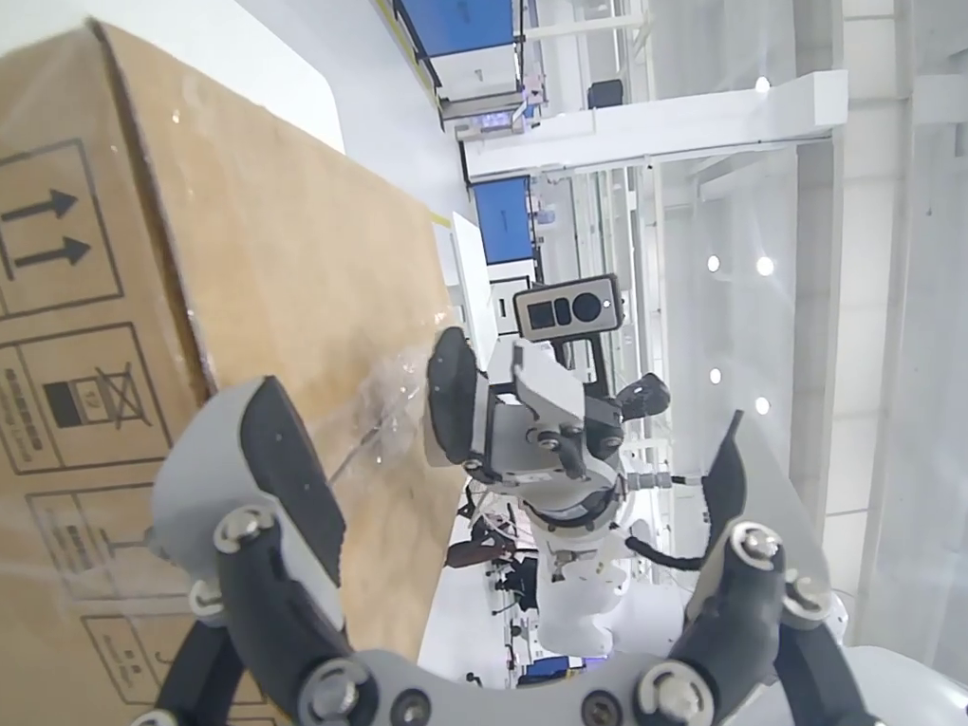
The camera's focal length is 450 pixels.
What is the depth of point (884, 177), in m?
3.75
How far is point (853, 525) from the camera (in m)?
4.88
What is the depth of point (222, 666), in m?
0.07
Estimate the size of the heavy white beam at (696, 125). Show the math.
True span ≈ 380.3 cm
Opposite edges: (467, 163), (848, 100)
Span in pixels = √((848 − 467)² + (163 − 100)²) = 386 px
